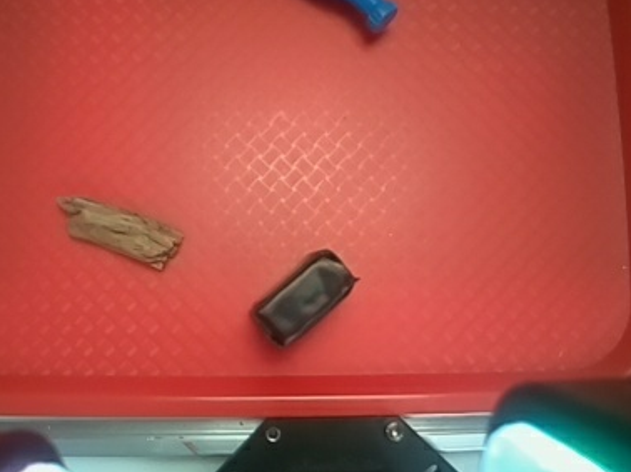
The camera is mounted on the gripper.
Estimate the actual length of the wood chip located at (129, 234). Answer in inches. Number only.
2.5
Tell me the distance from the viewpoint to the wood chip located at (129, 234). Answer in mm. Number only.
273
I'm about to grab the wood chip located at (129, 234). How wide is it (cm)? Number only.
2.1
